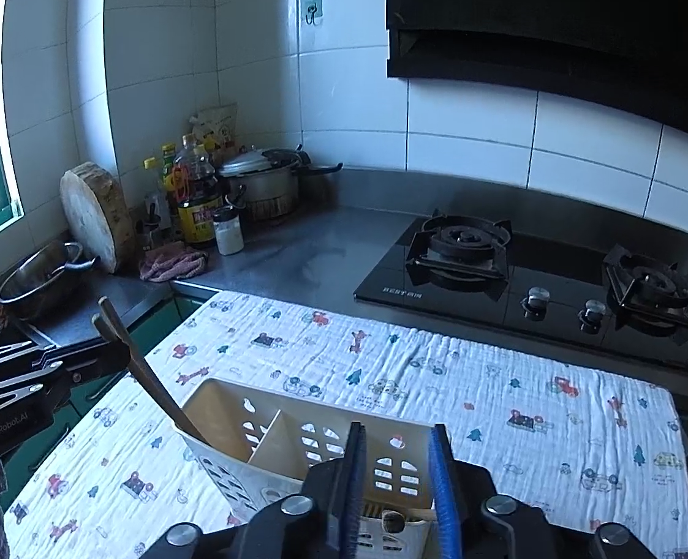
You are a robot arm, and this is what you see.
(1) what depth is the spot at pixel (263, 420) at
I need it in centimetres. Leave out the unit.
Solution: 28.9
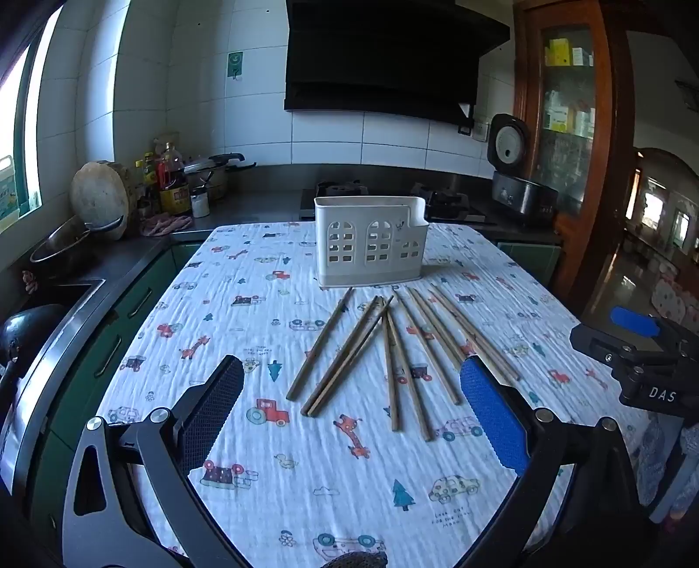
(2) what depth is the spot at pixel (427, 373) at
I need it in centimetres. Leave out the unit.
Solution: 30.7
